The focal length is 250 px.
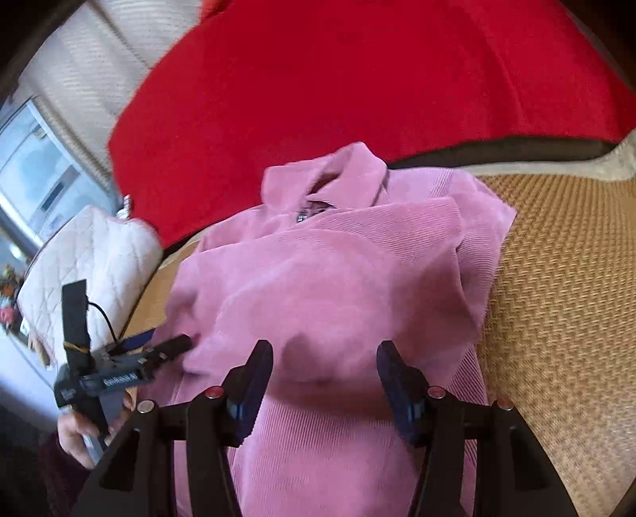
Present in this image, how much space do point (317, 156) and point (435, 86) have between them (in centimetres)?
19.2

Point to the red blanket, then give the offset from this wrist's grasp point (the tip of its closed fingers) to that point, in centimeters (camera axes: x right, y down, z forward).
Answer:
(358, 80), offset (4.7, -30.2, 11.6)

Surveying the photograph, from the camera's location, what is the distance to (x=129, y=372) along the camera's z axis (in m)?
0.150

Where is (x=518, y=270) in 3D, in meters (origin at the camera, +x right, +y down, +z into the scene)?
(0.135, -0.006, 0.130)

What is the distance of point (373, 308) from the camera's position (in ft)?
0.460

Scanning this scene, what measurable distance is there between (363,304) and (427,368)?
0.052 metres

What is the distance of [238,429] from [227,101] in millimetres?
484

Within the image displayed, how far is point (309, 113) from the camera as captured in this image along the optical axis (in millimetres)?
293

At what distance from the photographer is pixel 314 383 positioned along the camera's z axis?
0.447 ft

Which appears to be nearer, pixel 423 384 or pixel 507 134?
pixel 423 384

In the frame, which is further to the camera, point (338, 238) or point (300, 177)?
point (300, 177)

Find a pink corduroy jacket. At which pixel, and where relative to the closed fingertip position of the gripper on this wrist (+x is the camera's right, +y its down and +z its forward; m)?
(338,278), offset (0.009, -0.036, 0.025)

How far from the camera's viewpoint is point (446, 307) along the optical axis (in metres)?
0.120

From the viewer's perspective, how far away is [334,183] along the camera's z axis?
9.61 inches

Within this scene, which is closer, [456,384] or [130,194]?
[456,384]

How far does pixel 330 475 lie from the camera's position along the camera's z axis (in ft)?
0.334

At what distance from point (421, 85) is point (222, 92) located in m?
0.350

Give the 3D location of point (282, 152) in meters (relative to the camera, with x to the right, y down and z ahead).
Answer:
(-0.060, -0.191, 0.333)

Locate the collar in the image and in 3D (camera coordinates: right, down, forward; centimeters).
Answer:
(338, 175), at (1.8, -11.4, 25.4)

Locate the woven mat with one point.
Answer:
(557, 278)

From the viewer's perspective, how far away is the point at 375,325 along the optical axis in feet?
0.444
